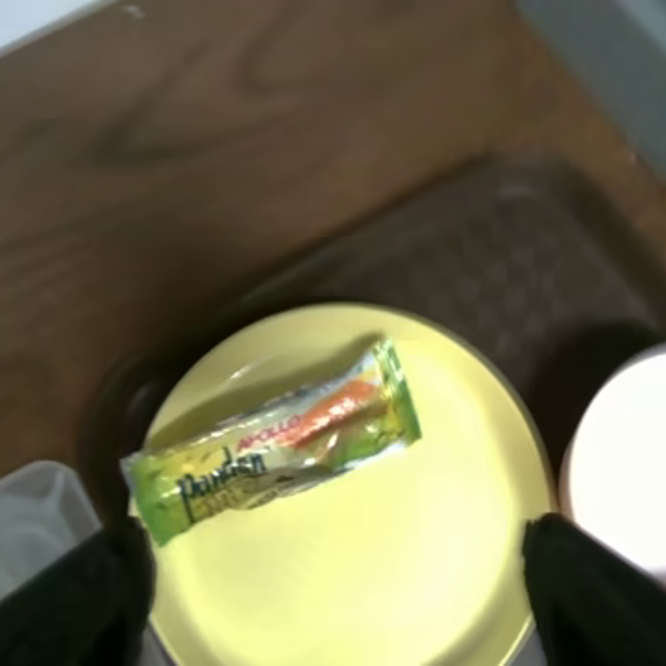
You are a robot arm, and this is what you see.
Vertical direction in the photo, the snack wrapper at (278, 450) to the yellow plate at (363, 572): down.
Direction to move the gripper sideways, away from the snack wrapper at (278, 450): right.
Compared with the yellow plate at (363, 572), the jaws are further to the left in the image.
